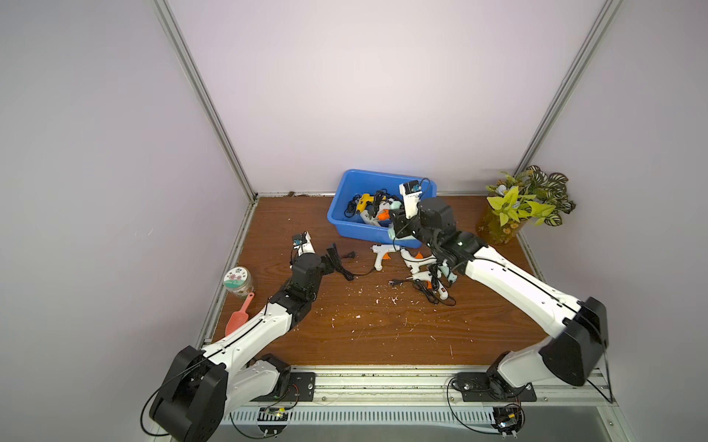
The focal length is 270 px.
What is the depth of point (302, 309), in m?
0.621
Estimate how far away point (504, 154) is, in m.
1.105
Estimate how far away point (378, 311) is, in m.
0.896
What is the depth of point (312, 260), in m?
0.651
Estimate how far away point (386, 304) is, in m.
0.911
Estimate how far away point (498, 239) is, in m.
1.054
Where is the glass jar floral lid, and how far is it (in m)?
(238, 280), 0.881 m
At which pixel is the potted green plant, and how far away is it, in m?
(514, 201), 0.884 m
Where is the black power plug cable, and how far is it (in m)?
(333, 257), 0.770 m
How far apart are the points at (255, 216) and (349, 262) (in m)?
0.492
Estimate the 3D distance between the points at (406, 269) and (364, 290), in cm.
17.6
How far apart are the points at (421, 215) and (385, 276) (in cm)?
44.8
